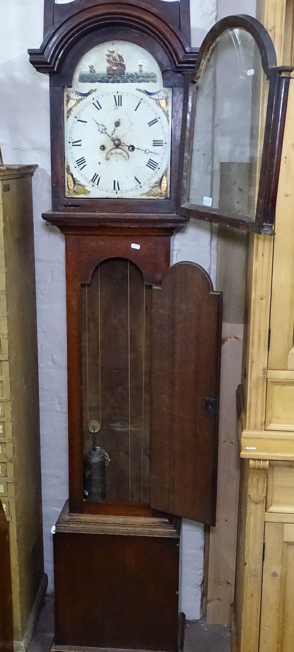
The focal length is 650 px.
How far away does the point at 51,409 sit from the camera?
7.84 feet

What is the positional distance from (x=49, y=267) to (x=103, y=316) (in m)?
0.29

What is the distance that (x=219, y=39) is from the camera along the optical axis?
169 cm

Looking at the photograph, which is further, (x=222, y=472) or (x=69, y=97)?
(x=222, y=472)

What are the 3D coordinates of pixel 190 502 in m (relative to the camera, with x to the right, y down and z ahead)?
(0.14, 0.56, 2.06)

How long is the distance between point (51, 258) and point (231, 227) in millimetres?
661

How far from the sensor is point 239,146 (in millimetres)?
1681

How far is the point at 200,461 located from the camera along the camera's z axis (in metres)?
2.03

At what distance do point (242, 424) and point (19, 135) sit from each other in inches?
48.2

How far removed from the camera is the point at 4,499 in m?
2.09

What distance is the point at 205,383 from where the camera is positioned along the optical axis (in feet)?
6.51

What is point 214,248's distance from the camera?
2.20 metres

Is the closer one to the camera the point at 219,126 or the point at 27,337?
the point at 219,126

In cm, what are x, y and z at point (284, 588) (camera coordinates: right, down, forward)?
(38, 73, 180)

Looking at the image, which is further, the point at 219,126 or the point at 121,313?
the point at 121,313

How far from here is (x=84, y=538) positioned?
83.7 inches

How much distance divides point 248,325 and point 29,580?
1215 mm

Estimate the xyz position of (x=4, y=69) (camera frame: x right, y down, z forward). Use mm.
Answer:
(-476, -853, 2176)

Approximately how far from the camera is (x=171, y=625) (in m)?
2.13

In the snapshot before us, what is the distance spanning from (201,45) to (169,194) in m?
0.42

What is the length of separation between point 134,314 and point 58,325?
33 cm
